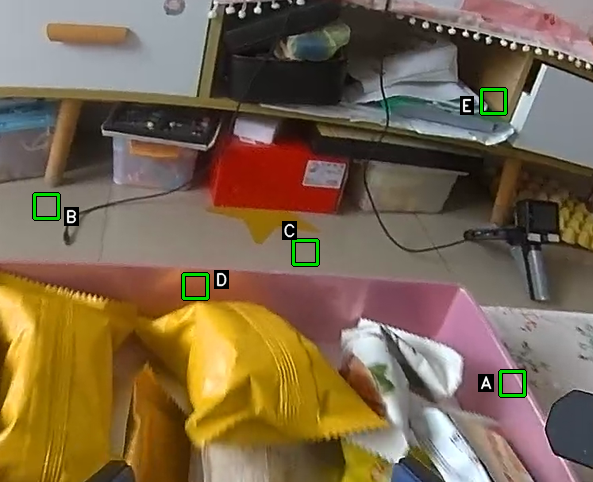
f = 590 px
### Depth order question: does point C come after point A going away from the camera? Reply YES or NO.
YES

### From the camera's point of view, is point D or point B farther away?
point B

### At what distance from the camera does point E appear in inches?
41.5

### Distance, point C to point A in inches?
28.0

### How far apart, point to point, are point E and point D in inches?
36.4

